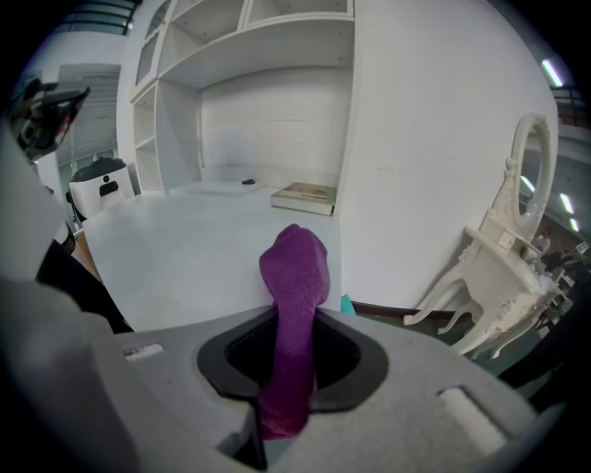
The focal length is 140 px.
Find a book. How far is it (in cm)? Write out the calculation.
Position in the image: (307, 198)
Opposite edges: (276, 193), (334, 202)
Apparent size = √((334 − 276)² + (202 − 193)²) = 59 px
True size ≈ 15.2 cm
Depth = focal length × true size ÷ apparent size = 140 × 15.2 ÷ 59 = 36.1 cm
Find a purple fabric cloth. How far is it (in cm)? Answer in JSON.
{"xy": [294, 268], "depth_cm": 10.2}
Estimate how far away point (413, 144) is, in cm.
37.8
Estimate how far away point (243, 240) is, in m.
0.218
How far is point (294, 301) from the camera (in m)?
0.093
